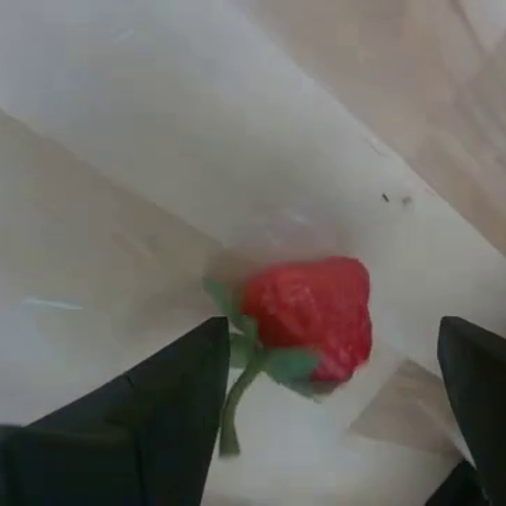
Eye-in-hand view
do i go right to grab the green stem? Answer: No.
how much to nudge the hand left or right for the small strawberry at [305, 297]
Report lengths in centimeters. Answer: 0.8 left
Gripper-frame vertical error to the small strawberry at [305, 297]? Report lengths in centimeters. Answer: 1.0 up
